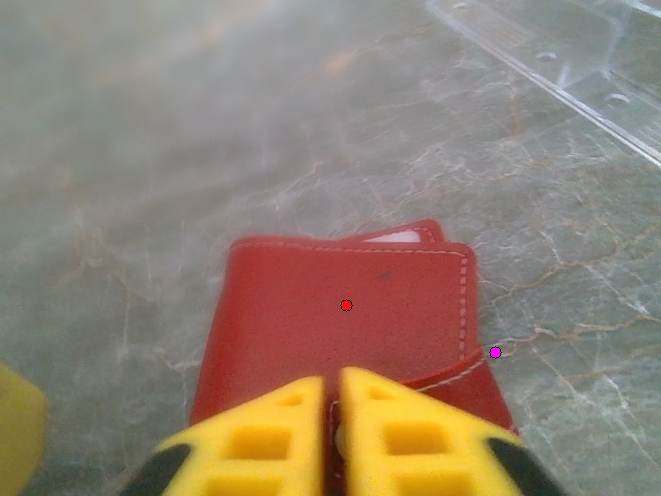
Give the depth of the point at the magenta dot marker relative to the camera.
It's 11.9 cm away.

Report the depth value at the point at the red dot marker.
Estimated at 11.8 cm.

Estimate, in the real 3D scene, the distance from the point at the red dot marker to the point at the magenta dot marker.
Straight line: 4.6 cm.

